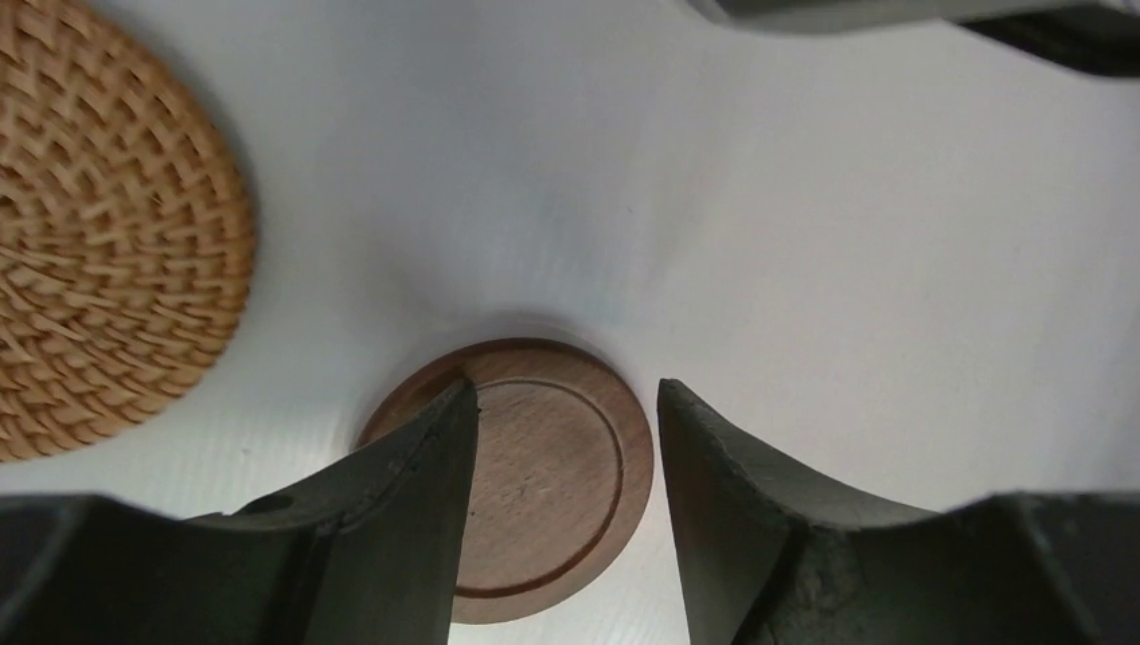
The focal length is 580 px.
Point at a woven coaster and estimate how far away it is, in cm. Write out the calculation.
Pixel: (108, 229)
Endpoints: (128, 35), (128, 427)
Apparent span = 427 - 35 = 392 px
True span ~ 8.2 cm
Depth = focal length * true span / apparent span = 580 * 8.2 / 392 = 12.1 cm
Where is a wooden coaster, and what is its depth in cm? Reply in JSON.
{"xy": [550, 470], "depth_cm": 16.7}
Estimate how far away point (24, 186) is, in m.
0.11
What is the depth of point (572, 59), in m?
0.14
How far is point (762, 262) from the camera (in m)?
0.18
